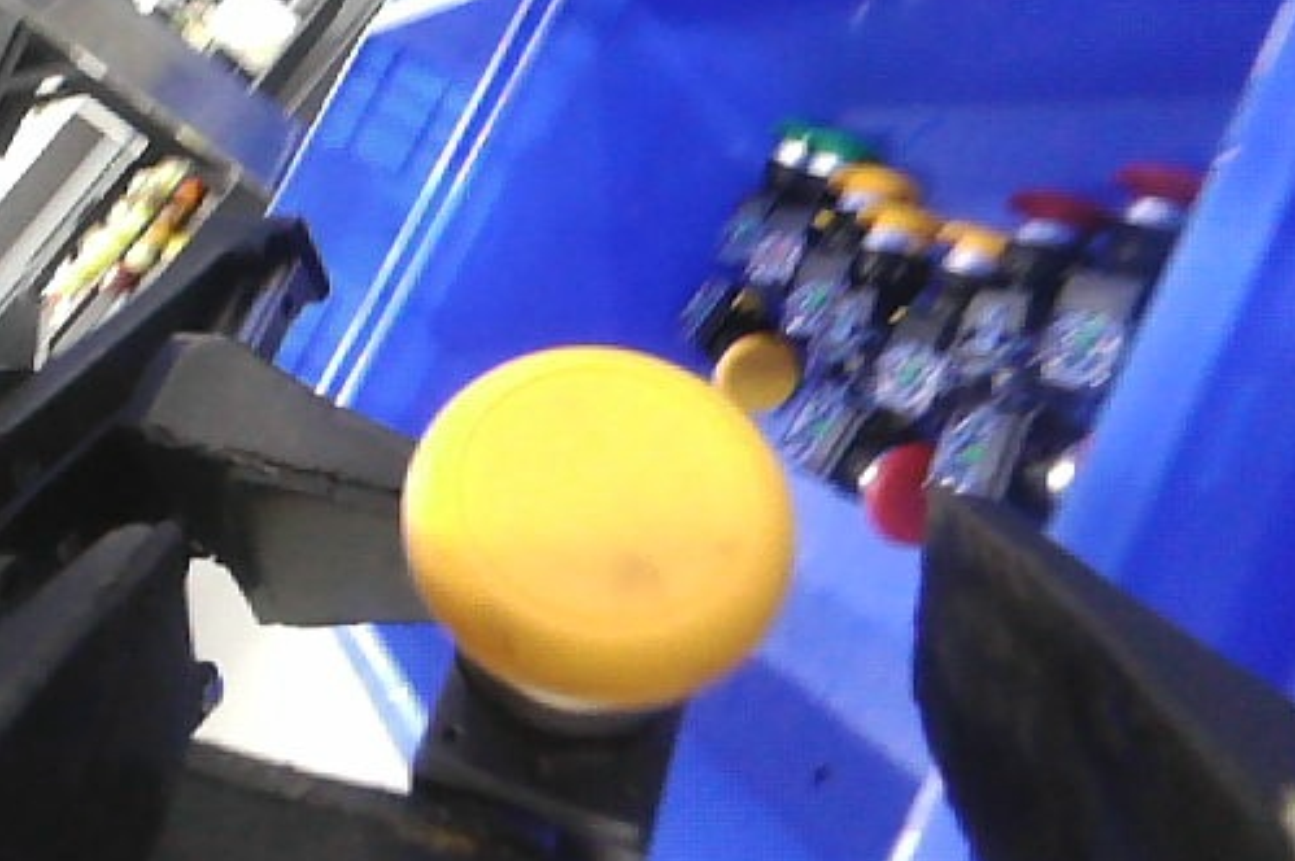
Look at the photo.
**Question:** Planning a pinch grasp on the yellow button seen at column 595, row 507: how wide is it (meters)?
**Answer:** ~0.04 m.

